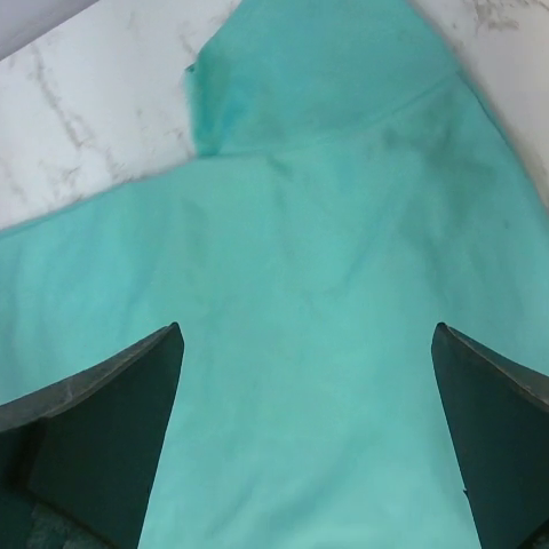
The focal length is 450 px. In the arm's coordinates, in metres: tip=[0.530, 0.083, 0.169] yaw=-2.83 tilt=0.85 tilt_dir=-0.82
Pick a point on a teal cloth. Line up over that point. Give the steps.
Teal cloth: at (355, 208)
Spot straight below the gripper: (408, 284)
Offset right in the image ≈ -0.034 m
Offset up in the image ≈ 0.048 m
Image right, in the arm's axes = (cos(yaw), sin(yaw)) = (cos(-2.83), sin(-2.83)) = (-0.952, -0.307)
Image up, in the arm's axes = (-sin(yaw), cos(yaw)) = (0.307, -0.952)
Move = offset right × image right + offset up × image up = -0.034 × (-0.952, -0.307) + 0.048 × (0.307, -0.952) = (0.047, -0.035) m
Target = tip + move = (0.530, 0.083) + (0.047, -0.035) = (0.577, 0.048) m
Length of the move = √(0.047² + (-0.035)²) = 0.059 m
Lined up before moving (within 0.02 m)? 0.059 ≥ 0.02, so no
